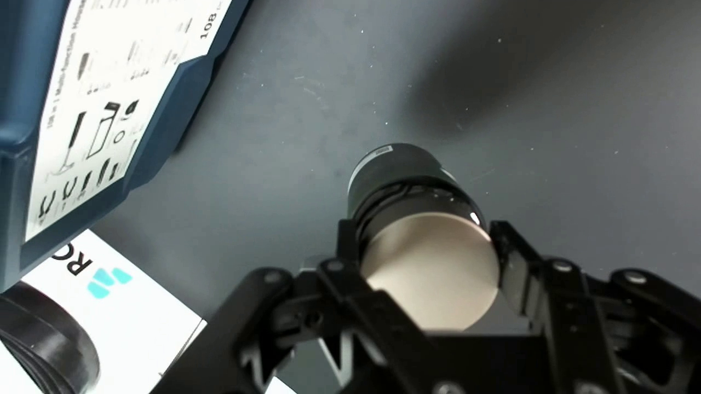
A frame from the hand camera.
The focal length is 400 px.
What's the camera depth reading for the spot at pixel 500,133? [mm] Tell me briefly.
Its depth is about 360 mm.
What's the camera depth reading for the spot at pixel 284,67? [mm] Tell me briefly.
Its depth is about 363 mm.
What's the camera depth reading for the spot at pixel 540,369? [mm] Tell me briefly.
Its depth is about 86 mm.
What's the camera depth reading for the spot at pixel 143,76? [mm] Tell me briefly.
Its depth is about 252 mm.
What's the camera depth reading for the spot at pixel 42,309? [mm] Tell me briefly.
Its depth is about 422 mm.
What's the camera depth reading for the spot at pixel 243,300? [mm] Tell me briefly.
Its depth is about 105 mm.
